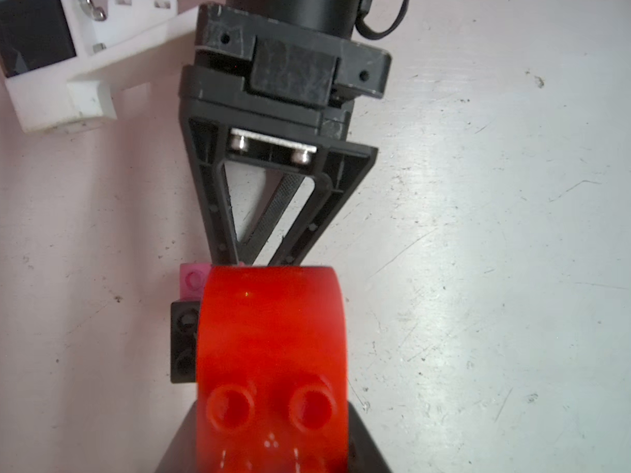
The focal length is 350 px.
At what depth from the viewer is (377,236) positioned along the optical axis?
0.731ft

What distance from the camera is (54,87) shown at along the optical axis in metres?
0.119

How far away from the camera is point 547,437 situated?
23.1 centimetres

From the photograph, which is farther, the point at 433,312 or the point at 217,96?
the point at 433,312

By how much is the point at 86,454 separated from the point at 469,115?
0.301 m

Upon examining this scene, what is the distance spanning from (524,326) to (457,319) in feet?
0.136

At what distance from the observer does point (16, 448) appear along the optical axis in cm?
17.6

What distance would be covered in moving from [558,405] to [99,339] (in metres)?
0.275

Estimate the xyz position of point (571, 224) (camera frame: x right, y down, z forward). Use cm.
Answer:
(15.9, -0.8, 24.6)

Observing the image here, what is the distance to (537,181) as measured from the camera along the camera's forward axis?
24.5cm

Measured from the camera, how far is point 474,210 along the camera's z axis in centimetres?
23.5

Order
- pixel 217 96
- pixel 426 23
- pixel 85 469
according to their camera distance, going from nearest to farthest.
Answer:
pixel 217 96
pixel 85 469
pixel 426 23

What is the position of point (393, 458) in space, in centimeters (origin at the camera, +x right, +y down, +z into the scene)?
(4.3, 12.0, 21.4)

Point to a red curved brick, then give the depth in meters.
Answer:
(271, 327), 0.072 meters

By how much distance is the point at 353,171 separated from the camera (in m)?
0.130

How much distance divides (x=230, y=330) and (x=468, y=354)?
19.6 cm

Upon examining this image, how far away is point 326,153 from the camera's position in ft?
0.406

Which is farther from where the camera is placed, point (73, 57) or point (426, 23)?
point (426, 23)
